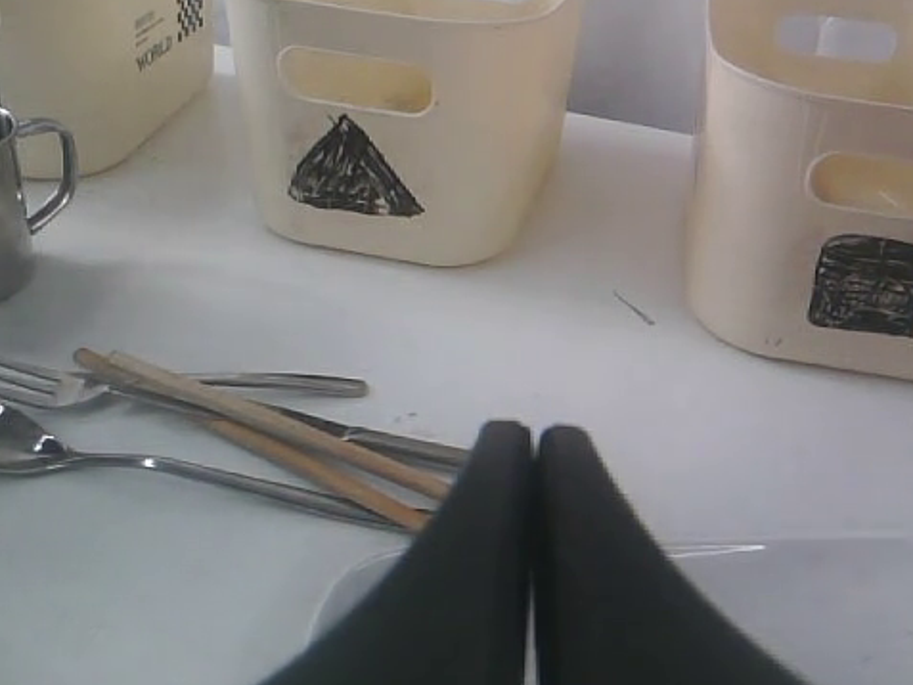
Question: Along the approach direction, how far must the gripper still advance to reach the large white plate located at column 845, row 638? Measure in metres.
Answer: That'd be 0.155 m.

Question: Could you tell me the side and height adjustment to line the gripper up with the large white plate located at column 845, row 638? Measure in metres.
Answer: Roughly 0.109 m to the right and 0.173 m down.

